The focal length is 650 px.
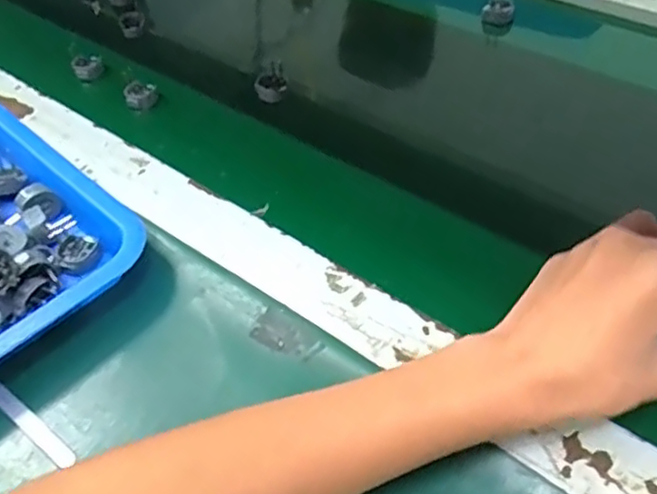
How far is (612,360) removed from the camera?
29.3cm

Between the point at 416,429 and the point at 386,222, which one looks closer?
the point at 416,429

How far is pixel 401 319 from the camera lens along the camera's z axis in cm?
39.1

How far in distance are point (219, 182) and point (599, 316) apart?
330mm

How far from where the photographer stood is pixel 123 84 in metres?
0.582

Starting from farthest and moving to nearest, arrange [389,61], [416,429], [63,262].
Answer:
1. [389,61]
2. [63,262]
3. [416,429]

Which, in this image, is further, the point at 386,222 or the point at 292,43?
the point at 292,43

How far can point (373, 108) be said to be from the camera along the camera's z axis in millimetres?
1421

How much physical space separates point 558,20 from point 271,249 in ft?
1.541

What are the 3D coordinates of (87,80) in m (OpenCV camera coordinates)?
(-0.230, -0.159, 0.623)

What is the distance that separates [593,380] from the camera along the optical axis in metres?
0.293

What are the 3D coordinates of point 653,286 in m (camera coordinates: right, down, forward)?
(0.146, 0.018, 0.294)

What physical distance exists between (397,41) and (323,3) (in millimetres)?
167

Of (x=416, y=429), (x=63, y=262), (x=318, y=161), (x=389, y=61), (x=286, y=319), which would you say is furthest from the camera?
(x=389, y=61)

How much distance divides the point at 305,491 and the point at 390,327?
14.2 centimetres

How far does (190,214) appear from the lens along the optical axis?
0.478 meters

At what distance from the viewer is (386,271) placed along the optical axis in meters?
0.588

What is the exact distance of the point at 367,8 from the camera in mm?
1282

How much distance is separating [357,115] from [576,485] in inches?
46.49

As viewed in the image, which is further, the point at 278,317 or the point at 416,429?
the point at 278,317

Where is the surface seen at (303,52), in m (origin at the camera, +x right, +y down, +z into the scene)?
(-0.052, -0.406, 1.361)

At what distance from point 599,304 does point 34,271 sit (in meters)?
0.321

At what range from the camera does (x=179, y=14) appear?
1.357 metres
